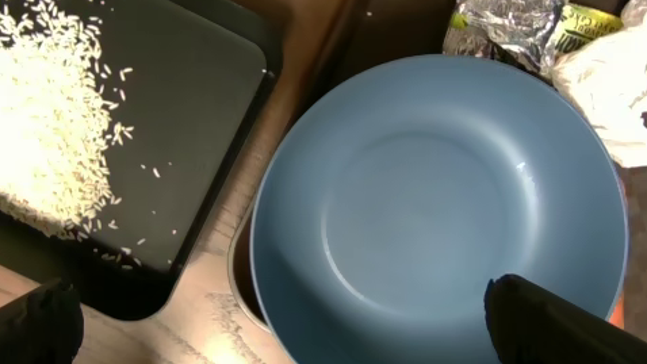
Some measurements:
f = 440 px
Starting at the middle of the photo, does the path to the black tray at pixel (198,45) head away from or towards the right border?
away from
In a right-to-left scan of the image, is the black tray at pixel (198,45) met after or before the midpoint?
after
